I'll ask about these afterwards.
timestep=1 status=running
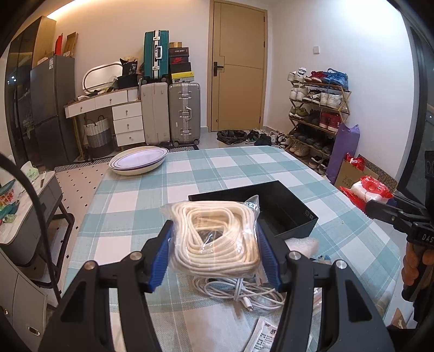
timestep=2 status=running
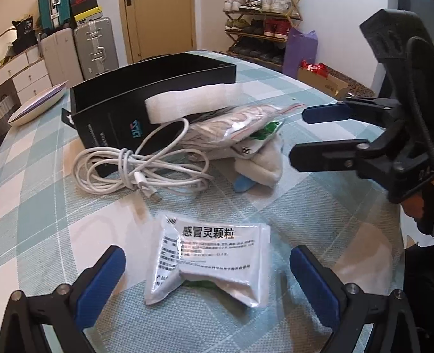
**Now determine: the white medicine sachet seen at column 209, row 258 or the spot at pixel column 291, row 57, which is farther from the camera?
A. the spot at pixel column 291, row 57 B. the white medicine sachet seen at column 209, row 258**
A

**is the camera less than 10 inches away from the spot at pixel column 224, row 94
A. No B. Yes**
B

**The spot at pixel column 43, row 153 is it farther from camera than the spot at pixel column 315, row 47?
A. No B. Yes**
A

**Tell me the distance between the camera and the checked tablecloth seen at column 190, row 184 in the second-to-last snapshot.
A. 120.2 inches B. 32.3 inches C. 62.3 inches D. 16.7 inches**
D

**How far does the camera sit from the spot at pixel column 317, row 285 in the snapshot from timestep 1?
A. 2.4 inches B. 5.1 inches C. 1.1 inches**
A

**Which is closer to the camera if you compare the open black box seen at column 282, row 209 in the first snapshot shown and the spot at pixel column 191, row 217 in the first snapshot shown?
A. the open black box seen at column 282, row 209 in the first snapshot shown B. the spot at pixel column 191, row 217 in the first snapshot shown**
B

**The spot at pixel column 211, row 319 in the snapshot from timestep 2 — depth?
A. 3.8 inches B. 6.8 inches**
A

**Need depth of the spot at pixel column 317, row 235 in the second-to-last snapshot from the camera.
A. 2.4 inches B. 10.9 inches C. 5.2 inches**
B

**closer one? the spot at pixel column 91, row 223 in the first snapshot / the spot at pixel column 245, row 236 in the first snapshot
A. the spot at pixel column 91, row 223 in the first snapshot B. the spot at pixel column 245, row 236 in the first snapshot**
B

